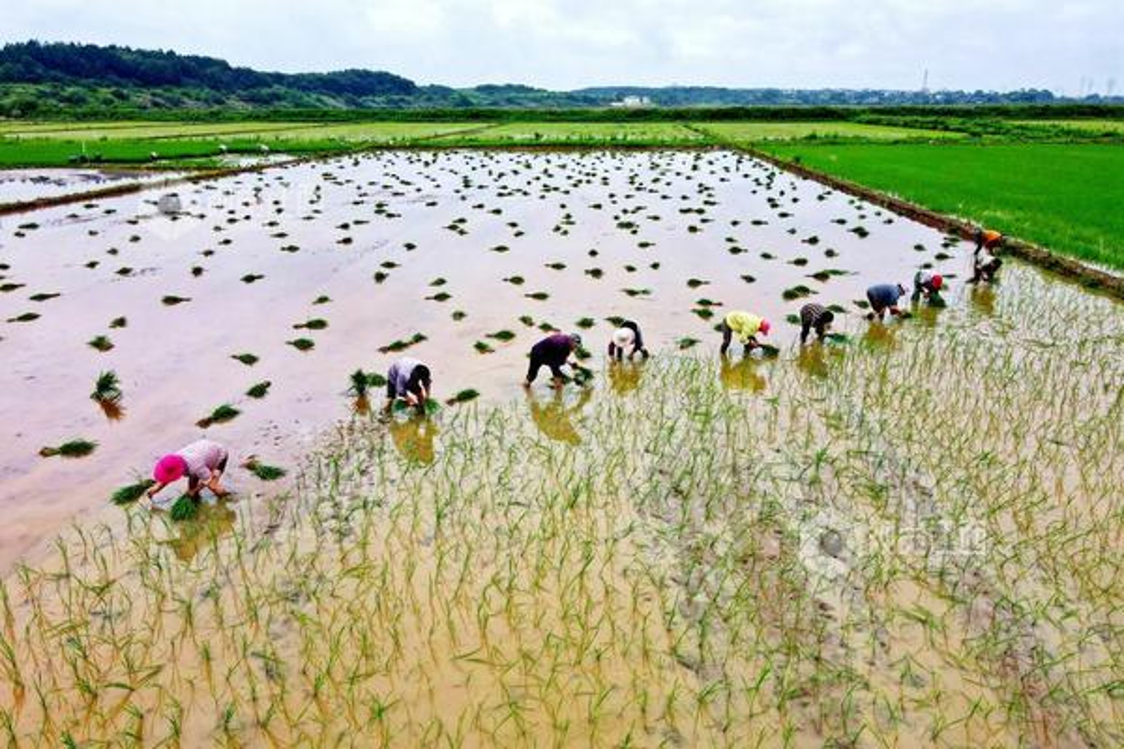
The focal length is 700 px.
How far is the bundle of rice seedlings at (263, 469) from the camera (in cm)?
587.1
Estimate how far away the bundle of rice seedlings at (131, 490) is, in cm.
552.0
